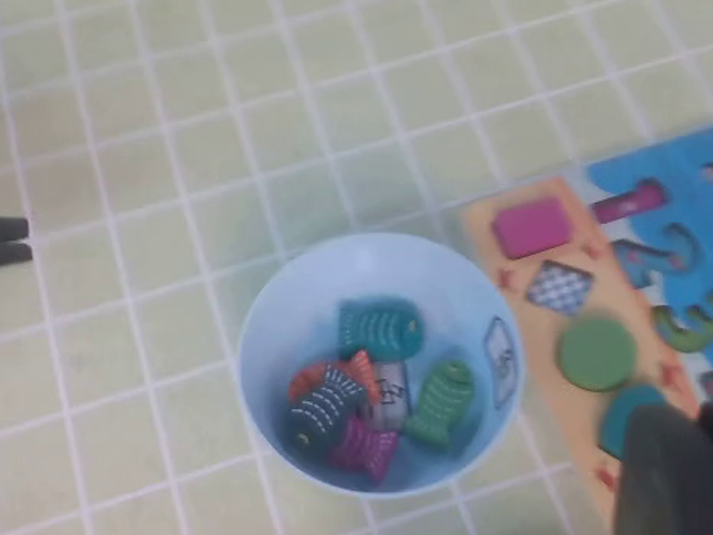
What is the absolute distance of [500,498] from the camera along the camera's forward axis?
1.350 feet

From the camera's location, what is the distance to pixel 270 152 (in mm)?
511

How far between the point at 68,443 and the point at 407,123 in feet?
0.81

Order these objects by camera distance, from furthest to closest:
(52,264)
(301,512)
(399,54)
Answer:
(399,54) → (52,264) → (301,512)

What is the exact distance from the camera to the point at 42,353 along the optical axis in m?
0.45

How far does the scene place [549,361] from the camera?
441 millimetres

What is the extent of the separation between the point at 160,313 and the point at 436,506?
0.17m

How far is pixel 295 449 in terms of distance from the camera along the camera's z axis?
401 millimetres

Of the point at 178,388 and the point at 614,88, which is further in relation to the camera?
the point at 614,88

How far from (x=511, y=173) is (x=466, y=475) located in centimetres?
16.9

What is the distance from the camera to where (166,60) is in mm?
546

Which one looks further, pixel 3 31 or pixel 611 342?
pixel 3 31

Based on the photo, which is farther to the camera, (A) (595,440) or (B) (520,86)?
(B) (520,86)

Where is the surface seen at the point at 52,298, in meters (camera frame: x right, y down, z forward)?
(-0.155, 0.016, 0.469)

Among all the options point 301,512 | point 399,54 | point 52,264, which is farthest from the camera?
point 399,54

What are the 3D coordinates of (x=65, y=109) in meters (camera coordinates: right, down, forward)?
(-0.166, -0.090, 0.530)

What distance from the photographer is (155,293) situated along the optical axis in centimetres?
46.9

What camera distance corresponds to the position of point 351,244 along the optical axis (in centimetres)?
42.6

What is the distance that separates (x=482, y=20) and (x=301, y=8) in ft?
0.35

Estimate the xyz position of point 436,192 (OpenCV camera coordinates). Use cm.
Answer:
(4.2, -4.0, 49.5)

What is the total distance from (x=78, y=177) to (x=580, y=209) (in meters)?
0.27

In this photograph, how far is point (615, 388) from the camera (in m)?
0.43

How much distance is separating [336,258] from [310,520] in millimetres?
119
